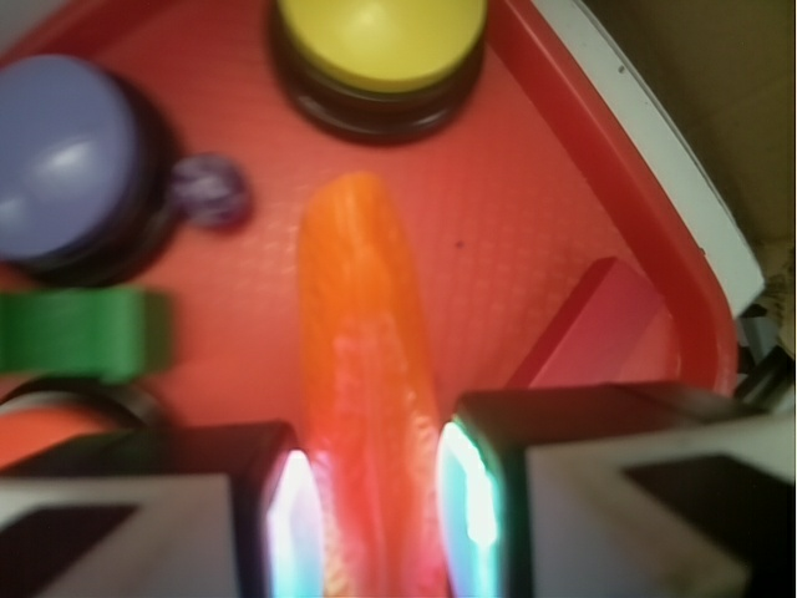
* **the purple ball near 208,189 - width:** 26 mm
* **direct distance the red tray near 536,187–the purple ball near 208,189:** 133 mm
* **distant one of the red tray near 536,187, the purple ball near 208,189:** the red tray
